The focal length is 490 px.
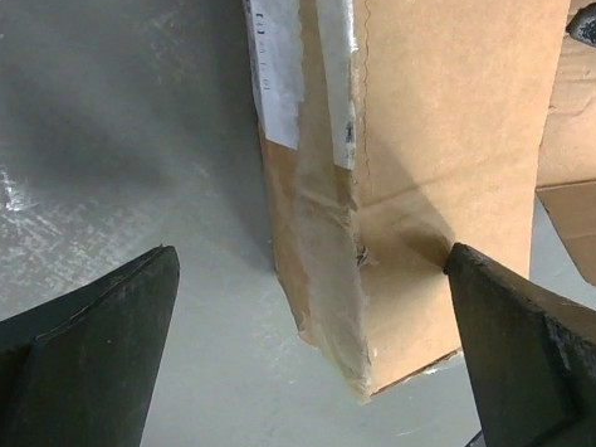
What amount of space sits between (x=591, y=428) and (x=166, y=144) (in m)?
0.138

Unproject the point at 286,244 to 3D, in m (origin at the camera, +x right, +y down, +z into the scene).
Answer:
(-0.004, 0.007, 0.173)

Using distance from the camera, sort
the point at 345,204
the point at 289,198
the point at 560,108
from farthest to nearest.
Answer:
the point at 560,108
the point at 289,198
the point at 345,204

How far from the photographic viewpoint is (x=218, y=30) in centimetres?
15.2

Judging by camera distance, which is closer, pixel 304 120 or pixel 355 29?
pixel 355 29

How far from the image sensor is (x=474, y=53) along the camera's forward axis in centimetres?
11.8

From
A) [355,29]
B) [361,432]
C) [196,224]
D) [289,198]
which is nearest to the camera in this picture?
[355,29]

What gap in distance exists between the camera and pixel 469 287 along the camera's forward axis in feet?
0.412

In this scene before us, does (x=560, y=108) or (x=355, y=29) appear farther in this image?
(x=560, y=108)

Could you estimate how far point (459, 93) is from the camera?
121 millimetres

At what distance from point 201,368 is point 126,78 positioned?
128 millimetres

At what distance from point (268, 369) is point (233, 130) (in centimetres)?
12.0

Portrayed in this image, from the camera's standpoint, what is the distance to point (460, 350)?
168 mm

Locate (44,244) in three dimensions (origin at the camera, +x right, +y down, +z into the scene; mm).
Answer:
(-83, 7, 162)

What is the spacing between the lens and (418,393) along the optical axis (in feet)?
0.986

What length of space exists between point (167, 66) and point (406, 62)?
7.8 cm

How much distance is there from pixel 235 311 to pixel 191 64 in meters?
0.104

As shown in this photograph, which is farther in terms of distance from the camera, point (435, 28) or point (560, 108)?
point (560, 108)

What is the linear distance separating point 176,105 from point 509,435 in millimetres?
129

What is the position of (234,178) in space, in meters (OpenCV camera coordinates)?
(-0.023, -0.017, 0.179)

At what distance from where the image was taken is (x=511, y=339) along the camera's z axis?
9.9cm

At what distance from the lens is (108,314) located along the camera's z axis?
0.102 m

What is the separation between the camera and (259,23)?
126 mm
